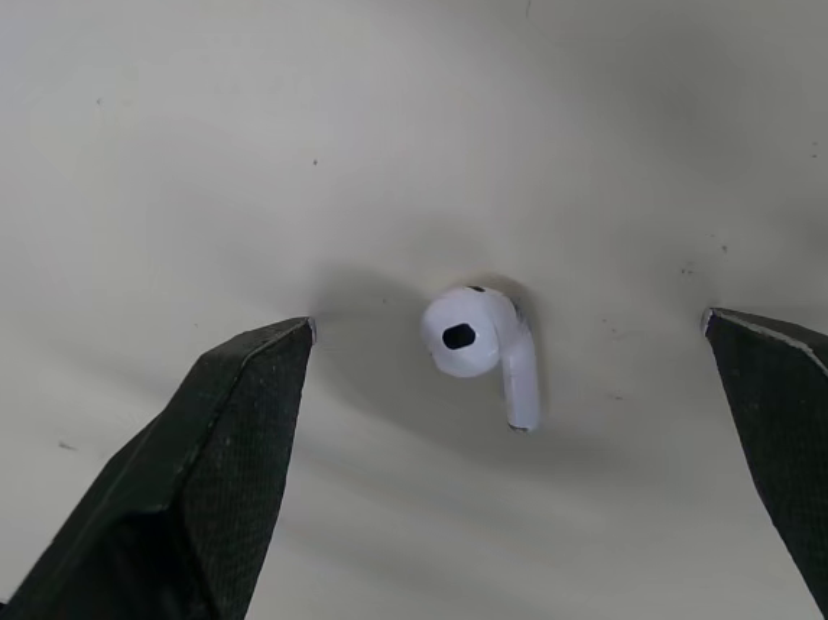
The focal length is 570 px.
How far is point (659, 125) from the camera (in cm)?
8.8
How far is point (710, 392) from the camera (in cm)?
10.4
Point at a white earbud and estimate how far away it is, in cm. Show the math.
Location: (473, 327)
Edges: (433, 301), (538, 385)
Apparent span = sqrt((538 - 433)^2 + (385 - 301)^2) = 134 px
Actual span ≈ 2.5 cm
Depth = focal length * actual span / apparent span = 570 * 2.5 / 134 = 10.6 cm
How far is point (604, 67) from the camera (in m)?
0.086
